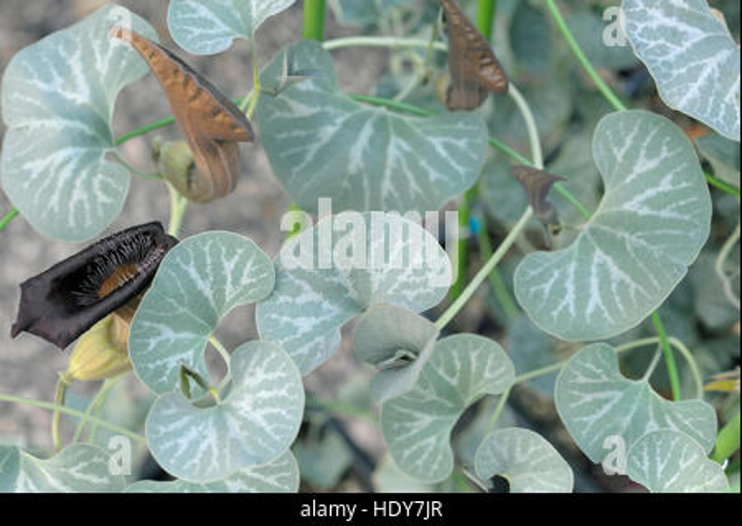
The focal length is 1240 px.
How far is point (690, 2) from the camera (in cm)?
24.3
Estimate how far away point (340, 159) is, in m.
0.260
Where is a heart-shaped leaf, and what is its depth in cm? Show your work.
Location: (361, 145)
Edges: (258, 112), (475, 180)
Apparent size = √((475 - 258)² + (180 - 112)²) = 227 px
Actual size ≈ 4.8 cm
Depth = focal length · actual size / apparent size = 1240 · 4.8 / 227 = 26.2 cm
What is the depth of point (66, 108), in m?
0.248
